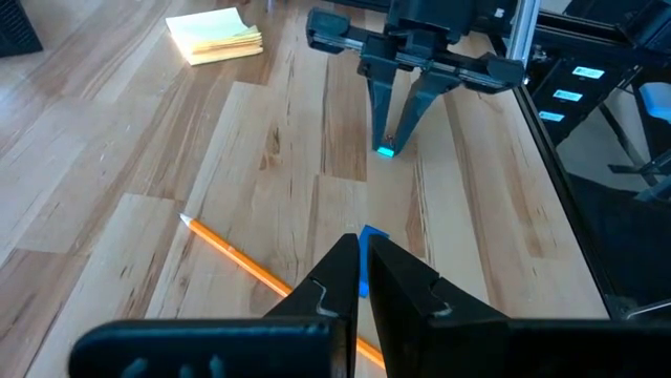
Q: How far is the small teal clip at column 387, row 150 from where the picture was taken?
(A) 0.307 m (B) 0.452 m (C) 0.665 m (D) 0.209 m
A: A
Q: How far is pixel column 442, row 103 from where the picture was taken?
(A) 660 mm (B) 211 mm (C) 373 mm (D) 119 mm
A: C
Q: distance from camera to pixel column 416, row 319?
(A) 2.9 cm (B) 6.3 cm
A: B
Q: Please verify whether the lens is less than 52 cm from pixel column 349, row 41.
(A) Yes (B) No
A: A
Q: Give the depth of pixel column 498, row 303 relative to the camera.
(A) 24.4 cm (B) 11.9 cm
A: A
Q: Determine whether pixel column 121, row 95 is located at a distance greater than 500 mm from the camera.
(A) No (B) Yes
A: A
